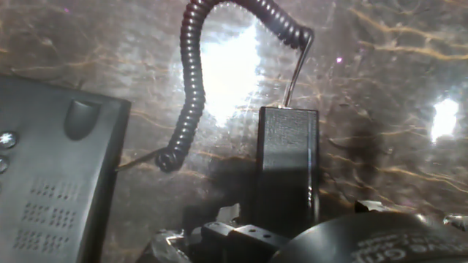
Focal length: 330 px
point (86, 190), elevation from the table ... 1.4 inches
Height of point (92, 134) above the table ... 0.9 inches
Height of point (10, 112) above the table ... 1.0 inches
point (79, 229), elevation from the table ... 1.6 inches
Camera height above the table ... 10.5 inches
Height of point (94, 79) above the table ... 0.0 inches
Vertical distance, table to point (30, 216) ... 1.6 inches
